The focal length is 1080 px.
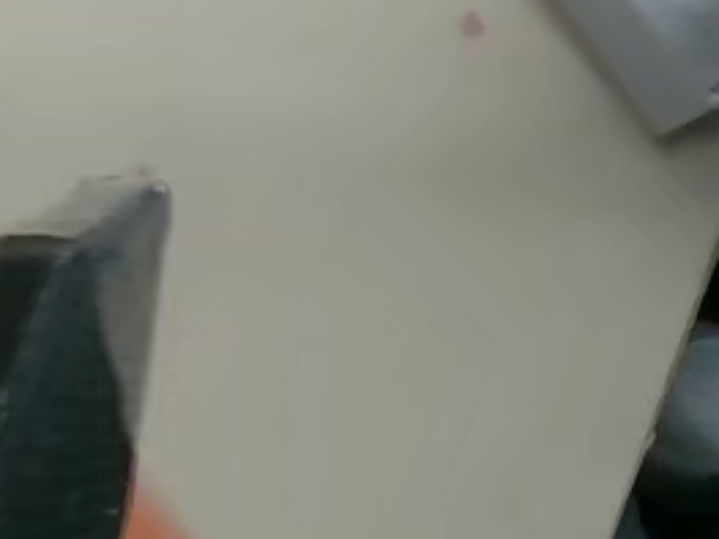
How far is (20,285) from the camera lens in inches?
2.87

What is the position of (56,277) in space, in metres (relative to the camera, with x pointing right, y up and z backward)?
(-0.020, 0.000, -0.074)

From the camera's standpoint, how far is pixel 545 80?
0.255m

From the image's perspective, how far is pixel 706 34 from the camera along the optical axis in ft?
0.969

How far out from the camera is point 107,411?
0.274 feet

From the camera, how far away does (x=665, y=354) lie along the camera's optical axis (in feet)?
0.828

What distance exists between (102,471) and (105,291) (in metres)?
0.013

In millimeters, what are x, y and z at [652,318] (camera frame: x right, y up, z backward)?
(68, -11, -253)

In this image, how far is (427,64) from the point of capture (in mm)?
233

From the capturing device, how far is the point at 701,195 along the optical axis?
0.911ft

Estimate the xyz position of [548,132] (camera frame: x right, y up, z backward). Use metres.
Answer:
(0.044, 0.032, -0.251)

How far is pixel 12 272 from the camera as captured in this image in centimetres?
7.4

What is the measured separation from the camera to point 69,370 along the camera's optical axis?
7.4cm
